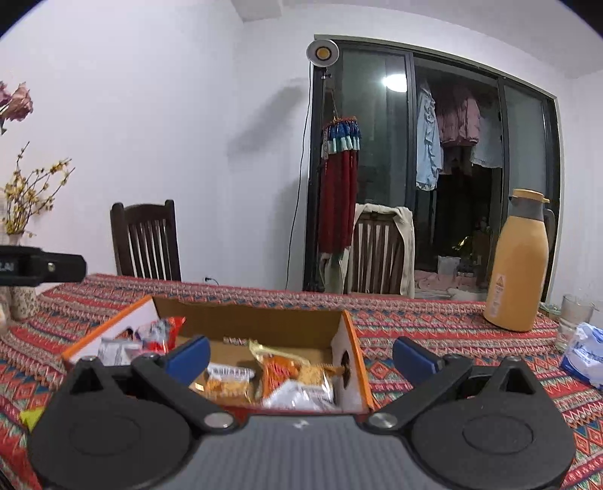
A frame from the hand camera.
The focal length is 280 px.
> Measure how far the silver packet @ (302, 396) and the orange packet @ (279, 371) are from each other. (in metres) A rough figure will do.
0.06
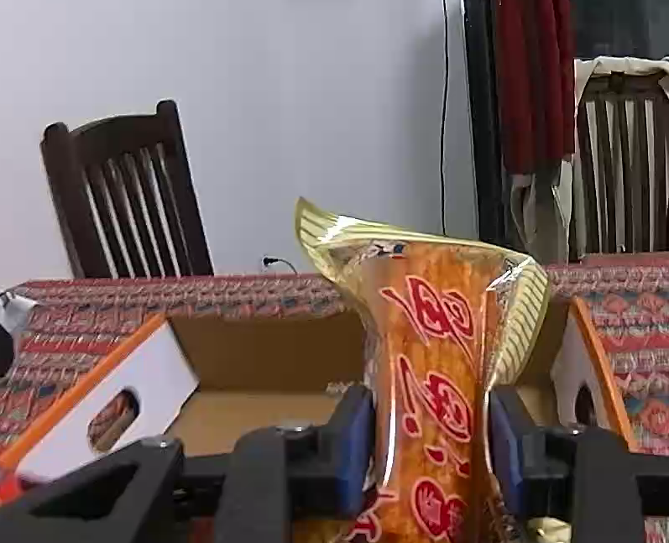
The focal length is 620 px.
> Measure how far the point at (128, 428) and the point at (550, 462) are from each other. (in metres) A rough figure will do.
0.38
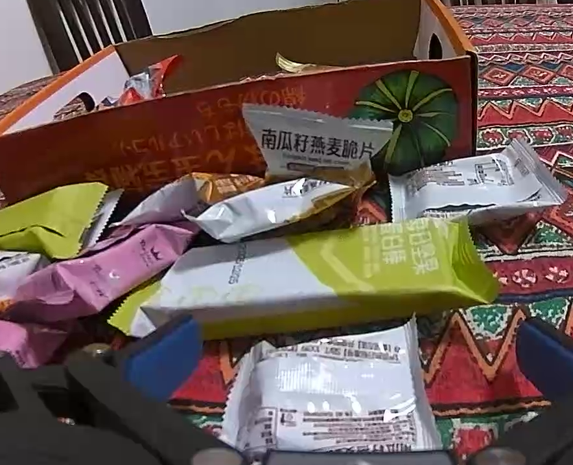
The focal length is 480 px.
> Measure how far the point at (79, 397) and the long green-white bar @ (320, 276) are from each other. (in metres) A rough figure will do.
0.11
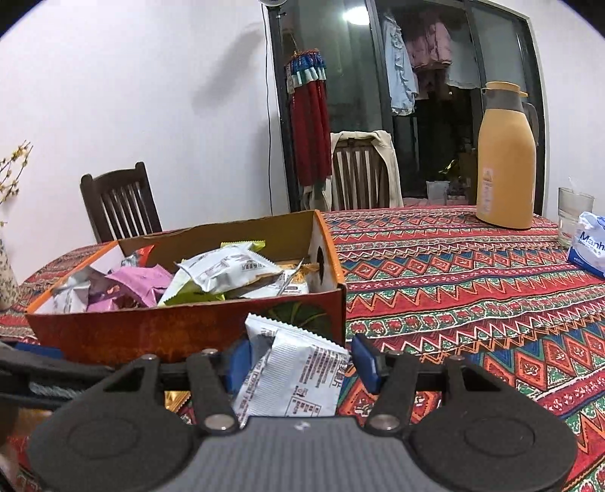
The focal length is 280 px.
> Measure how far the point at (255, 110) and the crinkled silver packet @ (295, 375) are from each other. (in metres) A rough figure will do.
1.93
